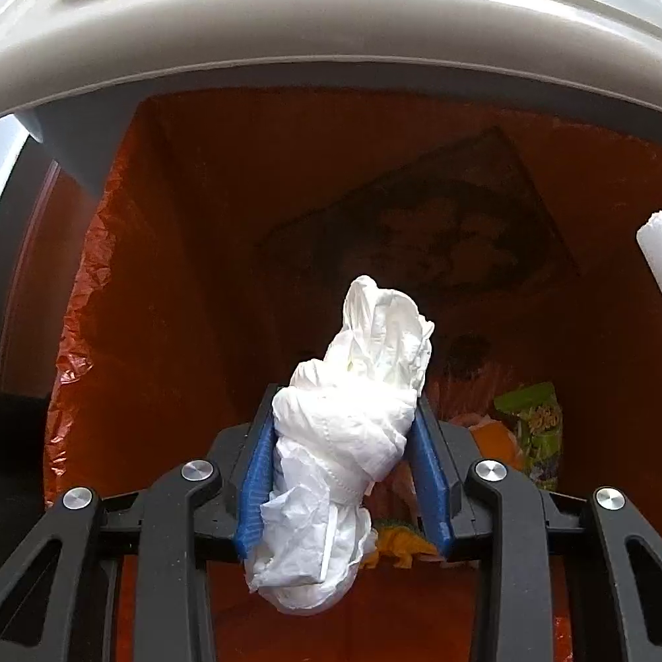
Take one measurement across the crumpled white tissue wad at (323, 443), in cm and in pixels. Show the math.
Actual size ≈ 3.0 cm
Opposite edges: (275, 429), (395, 465)
Size in the image = √((395 - 275)² + (465 - 429)²) = 125 px
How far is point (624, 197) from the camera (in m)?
0.208
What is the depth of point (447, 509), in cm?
7.1
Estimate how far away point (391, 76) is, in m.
0.154
